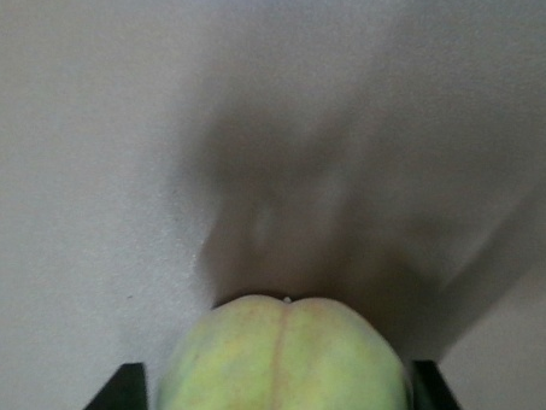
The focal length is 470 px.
**Question:** is pixel (x=508, y=409) further away than 40 centimeters from cam
Write 1 for yes and 0 for no.
**Answer:** 0

**Question:** is pixel (x=95, y=367) further away than 10 centimeters from cam
Write 1 for yes and 0 for no.
**Answer:** 1

**Question:** is pixel (x=414, y=276) further away than 8 centimeters from cam
Write 1 for yes and 0 for no.
**Answer:** 1

**Question:** is pixel (x=146, y=29) further away than 6 centimeters from cam
Write 1 for yes and 0 for no.
**Answer:** 1

**Question:** is pixel (x=416, y=245) further away than 20 centimeters from cam
Write 1 for yes and 0 for no.
**Answer:** 0

